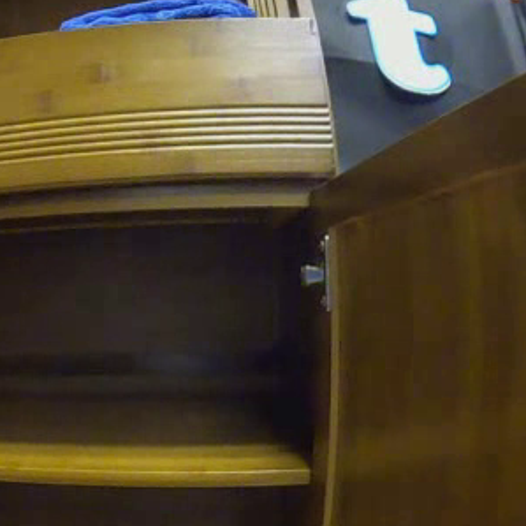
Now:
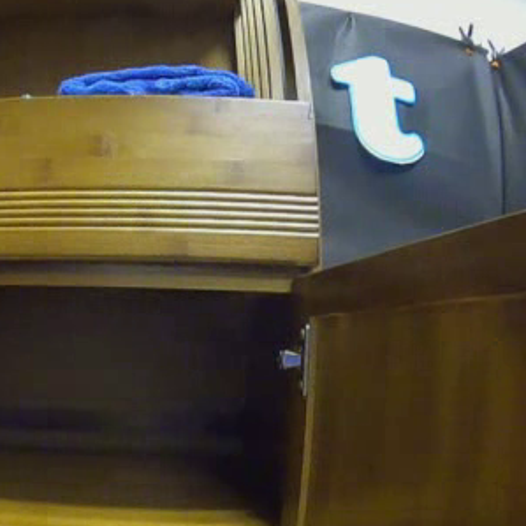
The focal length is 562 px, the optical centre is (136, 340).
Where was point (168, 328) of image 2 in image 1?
[197, 269]
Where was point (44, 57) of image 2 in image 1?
[51, 8]
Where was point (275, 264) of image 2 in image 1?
[289, 177]
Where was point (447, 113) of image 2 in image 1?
[471, 44]
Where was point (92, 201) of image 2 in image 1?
[94, 127]
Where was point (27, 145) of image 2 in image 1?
[25, 80]
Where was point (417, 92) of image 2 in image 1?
[438, 24]
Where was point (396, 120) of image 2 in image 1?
[418, 52]
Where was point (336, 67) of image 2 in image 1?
[351, 3]
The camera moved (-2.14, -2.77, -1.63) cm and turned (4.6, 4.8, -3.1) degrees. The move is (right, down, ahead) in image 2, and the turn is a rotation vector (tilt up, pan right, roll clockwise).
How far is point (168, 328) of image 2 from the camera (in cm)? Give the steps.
In image 1: (197, 269)
Lens distortion: too large to triangulate
Estimated depth: about 83.6 cm
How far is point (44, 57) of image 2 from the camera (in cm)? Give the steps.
In image 1: (51, 8)
Lens distortion: too large to triangulate
Estimated depth: about 83.1 cm
